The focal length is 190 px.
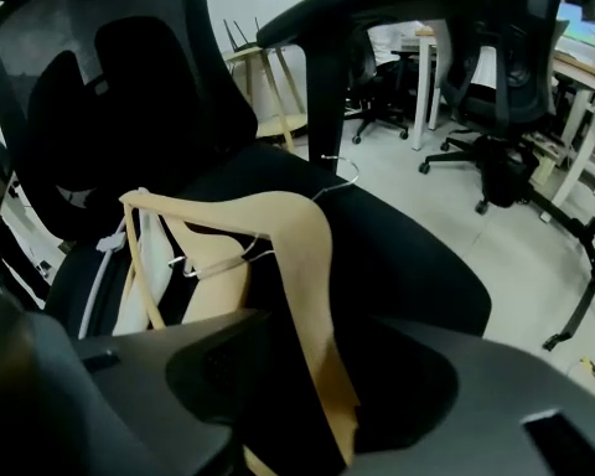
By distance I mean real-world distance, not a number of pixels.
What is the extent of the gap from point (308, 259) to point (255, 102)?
1418 millimetres

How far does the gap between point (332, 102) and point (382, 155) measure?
1.108m

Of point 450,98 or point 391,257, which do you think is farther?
point 450,98

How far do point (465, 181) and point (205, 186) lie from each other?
119.0 cm

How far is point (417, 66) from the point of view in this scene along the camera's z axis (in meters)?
0.815

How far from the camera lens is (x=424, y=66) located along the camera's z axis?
0.618 m

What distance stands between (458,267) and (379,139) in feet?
4.673

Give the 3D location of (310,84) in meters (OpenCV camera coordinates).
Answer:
(0.012, -0.174, 0.171)

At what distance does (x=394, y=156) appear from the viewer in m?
1.033

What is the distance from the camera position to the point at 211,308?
0.453ft

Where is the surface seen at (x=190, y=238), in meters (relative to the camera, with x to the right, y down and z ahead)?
(-0.103, 0.002, 0.170)

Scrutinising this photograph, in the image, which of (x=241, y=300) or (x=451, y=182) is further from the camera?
(x=451, y=182)

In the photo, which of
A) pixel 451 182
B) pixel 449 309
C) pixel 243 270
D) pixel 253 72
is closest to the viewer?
pixel 449 309

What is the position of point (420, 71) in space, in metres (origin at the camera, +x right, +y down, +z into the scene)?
(0.676, -0.907, 0.657)

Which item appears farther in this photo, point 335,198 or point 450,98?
point 450,98

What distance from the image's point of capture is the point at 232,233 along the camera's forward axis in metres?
0.158

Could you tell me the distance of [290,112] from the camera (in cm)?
116.7

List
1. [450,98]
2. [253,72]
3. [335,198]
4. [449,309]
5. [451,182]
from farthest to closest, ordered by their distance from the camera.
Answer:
[253,72] → [451,182] → [450,98] → [335,198] → [449,309]

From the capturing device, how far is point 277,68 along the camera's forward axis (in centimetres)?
95.5

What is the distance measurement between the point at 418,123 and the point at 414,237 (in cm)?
123.1

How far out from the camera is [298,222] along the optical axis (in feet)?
0.449

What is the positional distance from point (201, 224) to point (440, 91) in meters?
1.091

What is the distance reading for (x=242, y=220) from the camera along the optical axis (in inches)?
5.84
